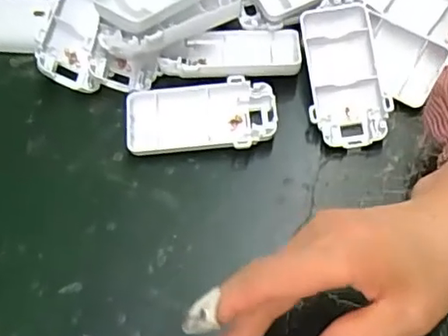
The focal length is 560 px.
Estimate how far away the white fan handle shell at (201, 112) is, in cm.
36.6
